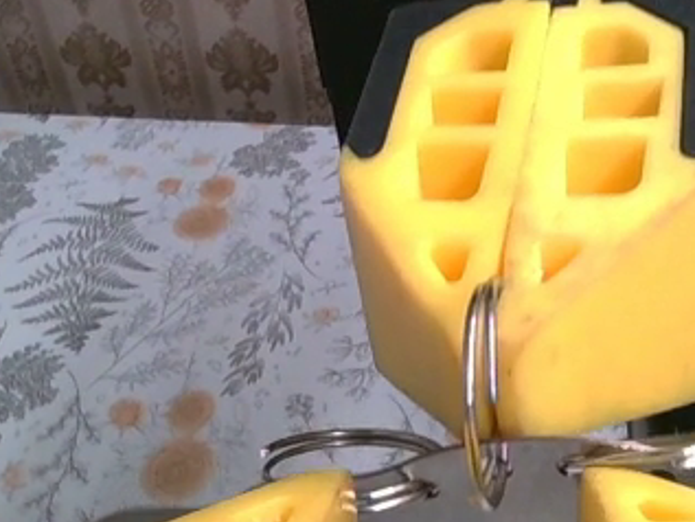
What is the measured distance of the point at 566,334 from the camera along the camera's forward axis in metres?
0.090

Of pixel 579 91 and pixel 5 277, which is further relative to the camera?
pixel 5 277

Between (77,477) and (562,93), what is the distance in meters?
0.459

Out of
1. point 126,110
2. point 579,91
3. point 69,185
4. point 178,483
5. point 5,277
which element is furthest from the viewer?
point 126,110

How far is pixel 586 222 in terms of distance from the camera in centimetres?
9.4

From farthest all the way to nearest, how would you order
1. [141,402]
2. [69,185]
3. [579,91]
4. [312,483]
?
[69,185], [141,402], [579,91], [312,483]

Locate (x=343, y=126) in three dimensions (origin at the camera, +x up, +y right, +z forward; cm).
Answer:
(2.7, -0.1, 17.0)

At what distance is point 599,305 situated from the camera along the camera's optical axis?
3.57 inches

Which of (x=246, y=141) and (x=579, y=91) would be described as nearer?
(x=579, y=91)

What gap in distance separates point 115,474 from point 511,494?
0.729 ft

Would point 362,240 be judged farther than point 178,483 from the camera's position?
No

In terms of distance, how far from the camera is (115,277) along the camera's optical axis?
62.9cm

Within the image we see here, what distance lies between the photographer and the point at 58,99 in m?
0.869

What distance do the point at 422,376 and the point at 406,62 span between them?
4.8 centimetres

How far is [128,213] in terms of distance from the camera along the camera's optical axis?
0.681 m

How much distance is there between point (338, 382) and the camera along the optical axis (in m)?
0.541

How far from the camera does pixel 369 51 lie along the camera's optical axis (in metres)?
0.159

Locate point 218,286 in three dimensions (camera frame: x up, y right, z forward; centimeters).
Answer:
(-1.6, -8.8, 61.4)

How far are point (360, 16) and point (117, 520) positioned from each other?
39.7 centimetres

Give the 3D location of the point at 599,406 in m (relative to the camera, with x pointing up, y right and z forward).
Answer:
(-0.017, 0.029, 0.096)

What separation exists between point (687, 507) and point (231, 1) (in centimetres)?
73.5

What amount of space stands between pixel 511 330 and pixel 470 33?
5.3 cm

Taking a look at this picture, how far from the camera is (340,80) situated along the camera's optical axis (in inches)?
6.47
